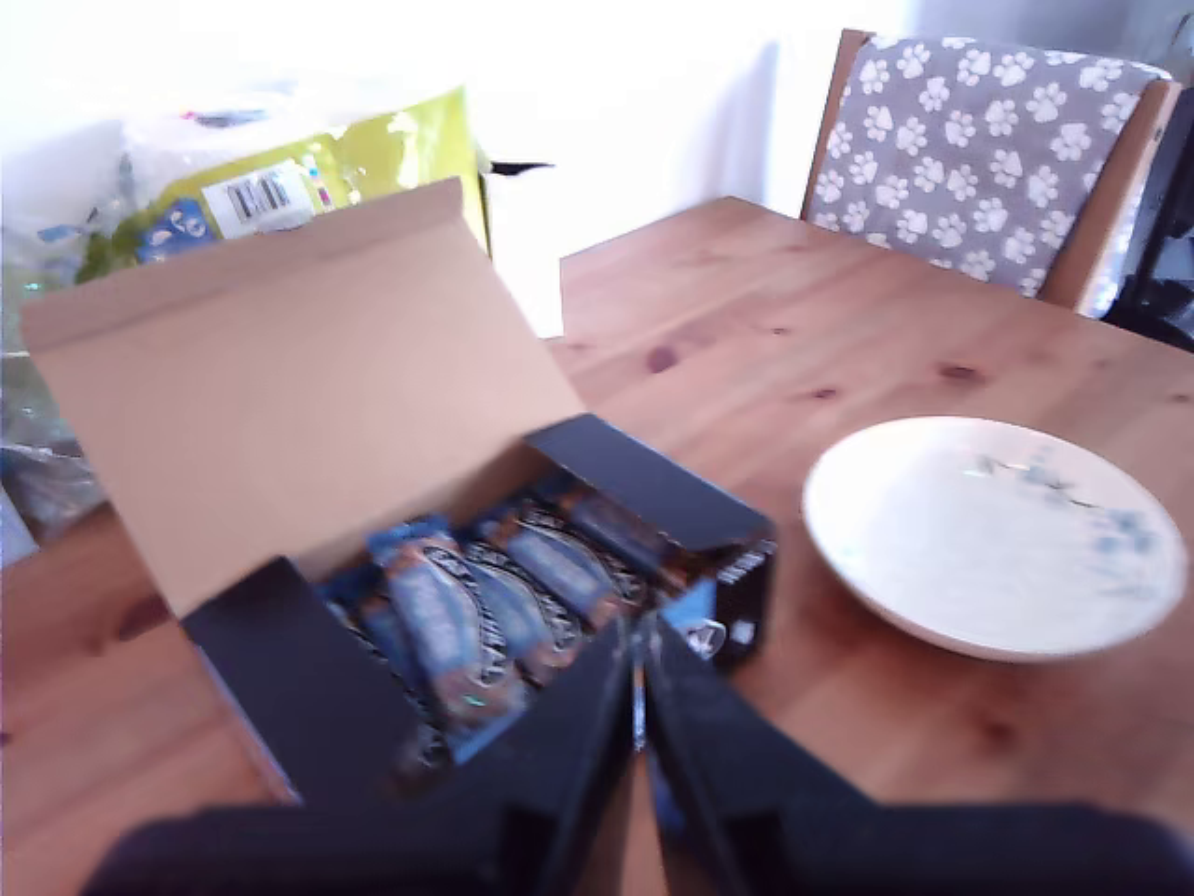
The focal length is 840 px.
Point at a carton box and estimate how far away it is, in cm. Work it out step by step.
Location: (275, 396)
Edges: (168, 601), (567, 383)
Span in the image = sqrt((567 - 168)^2 + (601 - 383)^2) = 455 px
True span ≈ 22.4 cm
Distance = focal length * true span / span in the image = 840 * 22.4 / 455 = 41.4 cm
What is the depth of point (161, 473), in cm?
37.4
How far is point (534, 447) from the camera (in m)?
0.42
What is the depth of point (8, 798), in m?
0.37
